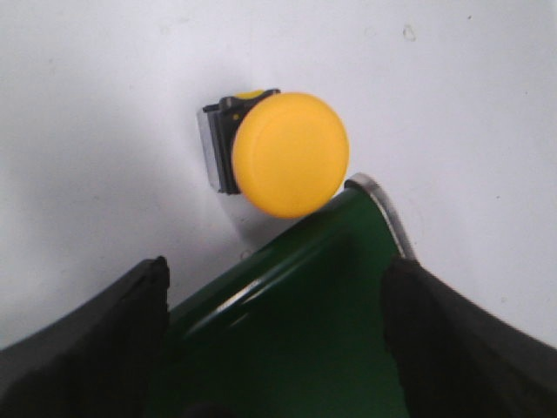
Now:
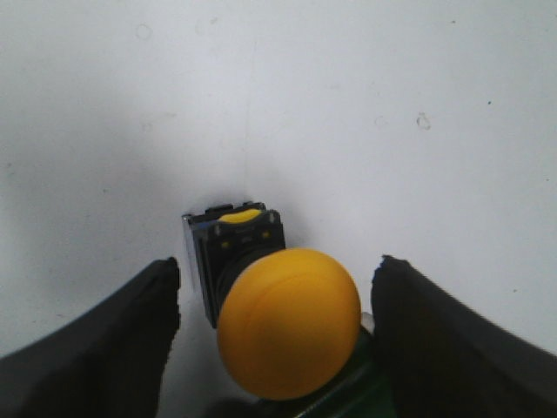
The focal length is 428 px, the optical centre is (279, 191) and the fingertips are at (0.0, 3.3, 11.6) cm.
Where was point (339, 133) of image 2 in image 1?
[333, 41]
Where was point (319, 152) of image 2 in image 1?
[316, 58]
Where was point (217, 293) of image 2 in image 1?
[229, 155]
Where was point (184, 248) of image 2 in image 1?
[199, 143]
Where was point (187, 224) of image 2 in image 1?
[202, 115]
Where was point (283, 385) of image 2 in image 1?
[288, 198]
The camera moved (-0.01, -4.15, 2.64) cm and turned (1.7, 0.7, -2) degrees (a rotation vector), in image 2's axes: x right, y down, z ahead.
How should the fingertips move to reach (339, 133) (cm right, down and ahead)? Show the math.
Match in image 1: (333, 41)
Lens distortion: small
Without the rotation = (333, 41) rotated by (-1.7, -0.7, 2) degrees = (332, 57)
Parallax in y = 57 − 133 = -76 px
Pixels from centre = 57 − 191 = -134 px
Depth = (focal length × move down − pixels from centre × move ahead) ÷ parallax = (428 × (-4.15) − (-134) × 2.64) ÷ (-76) = (-1776.2 − (-353.76)) ÷ (-76) = -1422.44 ÷ (-76) = 18.7 cm
Right of the camera = (x − centre x) × depth ÷ focal length = (339 − 279) × 18.7 ÷ 428 = 2.6 cm
Down from the camera = (y − centre y) × depth ÷ focal length = (133 − 191) × 18.7 ÷ 428 = -2.5 cm
Offset = (right, down, depth) − fingertips = (2.6, -2.5, 18.7) − (0.0, 3.3, 11.6) = (2.6, -5.8, 7.1) cm
Would the fingertips close on that exact spot? no
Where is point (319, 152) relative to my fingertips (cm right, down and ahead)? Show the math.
Match in image 1: (316, 58)
Lens distortion: small
Without the rotation = (316, 58) rotated by (-1.7, -0.7, 2) degrees = (315, 73)
Parallax in y = 73 − 152 = -79 px
Pixels from centre = 73 − 191 = -118 px
Depth = (focal length × move down − pixels from centre × move ahead) ÷ parallax = (428 × (-4.15) − (-118) × 2.64) ÷ (-79) = (-1776.2 − (-311.52)) ÷ (-79) = -1464.68 ÷ (-79) = 18.5 cm
Right of the camera = (x − centre x) × depth ÷ focal length = (319 − 279) × 18.5 ÷ 428 = 1.7 cm
Down from the camera = (y − centre y) × depth ÷ focal length = (152 − 191) × 18.5 ÷ 428 = -1.7 cm
Offset = (right, down, depth) − fingertips = (1.7, -1.7, 18.5) − (0.0, 3.3, 11.6) = (1.7, -5.0, 6.9) cm
Would the fingertips close on that exact spot? no
